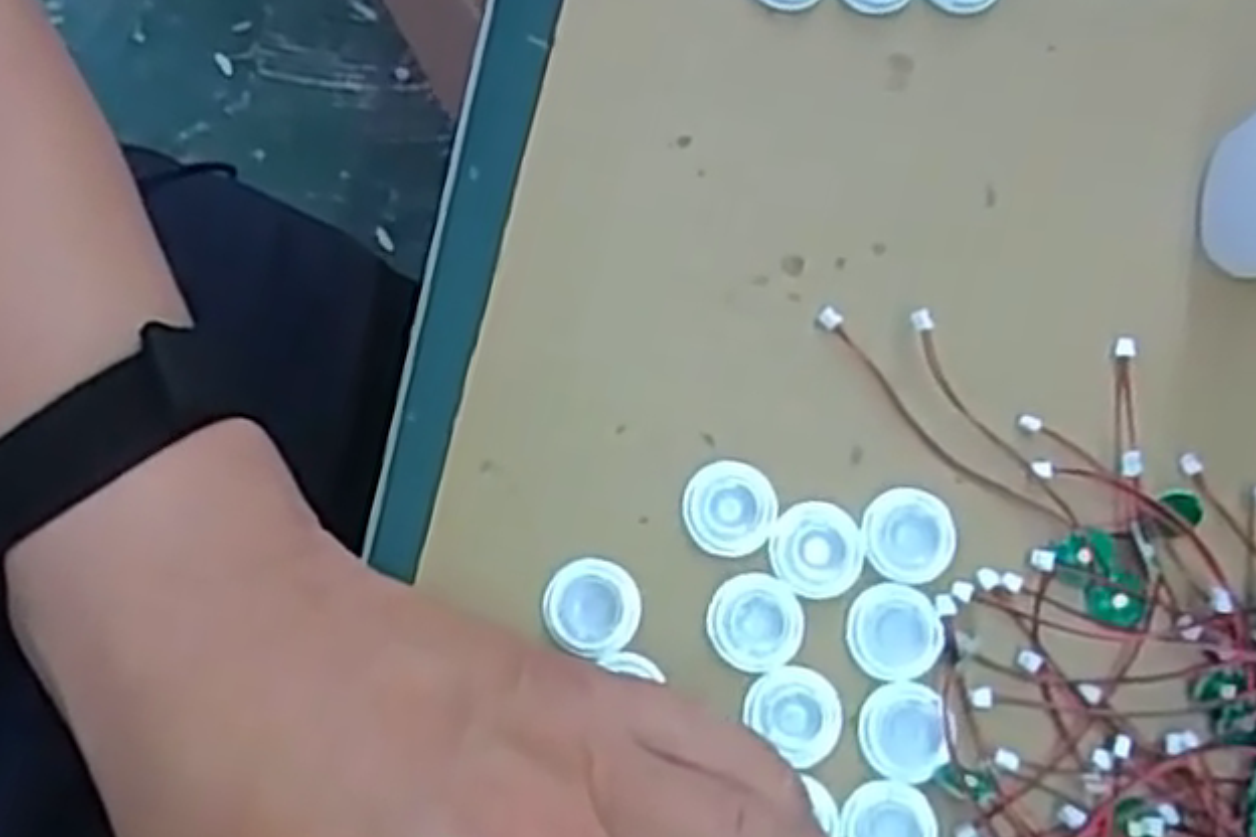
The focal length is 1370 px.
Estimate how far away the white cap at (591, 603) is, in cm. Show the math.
Edges: (593, 557), (593, 660)
Real size ≈ 2.5 cm
Size in the image = 660 - 557 = 103 px
Distance from the camera = focal length × real size / size in the image = 1370 × 2.5 / 103 = 33.3 cm
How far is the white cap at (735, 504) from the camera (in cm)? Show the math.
Edges: (730, 460), (730, 560)
Real size ≈ 2.5 cm
Size in the image = 560 - 460 = 100 px
Distance from the camera = focal length × real size / size in the image = 1370 × 2.5 / 100 = 34.2 cm
